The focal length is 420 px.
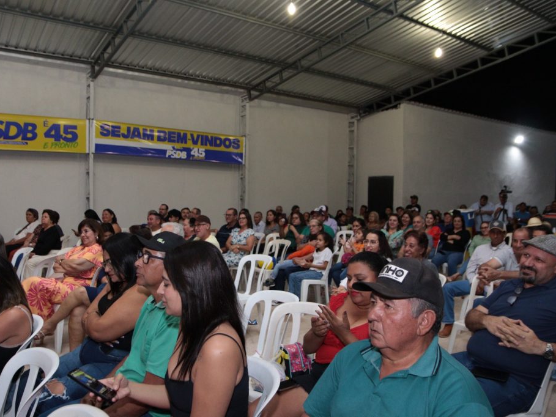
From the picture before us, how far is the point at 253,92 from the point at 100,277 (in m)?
7.26

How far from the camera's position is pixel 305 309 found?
242cm

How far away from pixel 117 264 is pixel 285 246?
4045 mm

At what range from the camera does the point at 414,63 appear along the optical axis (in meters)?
9.36

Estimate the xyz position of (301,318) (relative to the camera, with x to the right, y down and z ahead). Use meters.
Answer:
(0.26, 1.21, 4.60)

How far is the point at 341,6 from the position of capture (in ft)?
22.7

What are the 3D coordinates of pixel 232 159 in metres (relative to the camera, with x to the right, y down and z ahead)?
(-1.03, -1.10, 9.47)

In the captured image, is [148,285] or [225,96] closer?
[148,285]

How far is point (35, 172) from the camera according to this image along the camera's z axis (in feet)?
24.4

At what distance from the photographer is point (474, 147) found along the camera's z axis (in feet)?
39.5

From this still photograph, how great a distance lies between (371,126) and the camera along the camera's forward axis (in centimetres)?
1131

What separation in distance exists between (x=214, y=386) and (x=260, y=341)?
1.33 meters

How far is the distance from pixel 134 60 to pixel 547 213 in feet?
29.4

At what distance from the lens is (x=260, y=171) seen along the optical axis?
1008 centimetres

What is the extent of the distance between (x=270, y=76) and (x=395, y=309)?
863cm

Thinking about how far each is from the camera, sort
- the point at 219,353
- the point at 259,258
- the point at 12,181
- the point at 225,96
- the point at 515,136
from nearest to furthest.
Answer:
the point at 219,353 → the point at 259,258 → the point at 12,181 → the point at 225,96 → the point at 515,136

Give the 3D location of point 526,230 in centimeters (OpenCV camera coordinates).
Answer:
(201, 18, 346)

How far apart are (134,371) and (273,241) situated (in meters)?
4.74

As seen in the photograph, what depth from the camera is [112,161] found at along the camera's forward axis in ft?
26.8

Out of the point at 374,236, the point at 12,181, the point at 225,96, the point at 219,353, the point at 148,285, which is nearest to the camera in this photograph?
the point at 219,353

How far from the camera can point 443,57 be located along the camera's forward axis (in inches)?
364

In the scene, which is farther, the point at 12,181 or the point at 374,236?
the point at 12,181

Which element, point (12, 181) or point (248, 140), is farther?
point (248, 140)
